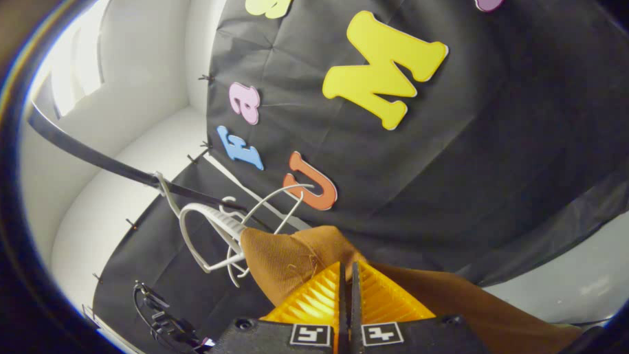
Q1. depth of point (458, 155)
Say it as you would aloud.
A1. fifty-three centimetres

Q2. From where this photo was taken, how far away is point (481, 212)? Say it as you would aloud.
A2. fifty-eight centimetres

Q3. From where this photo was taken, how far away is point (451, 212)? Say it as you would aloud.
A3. sixty-four centimetres

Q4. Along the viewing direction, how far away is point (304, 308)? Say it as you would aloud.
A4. nine centimetres

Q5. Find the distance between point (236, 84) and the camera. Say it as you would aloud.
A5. ninety-three centimetres

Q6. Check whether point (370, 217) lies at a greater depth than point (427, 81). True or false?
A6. true

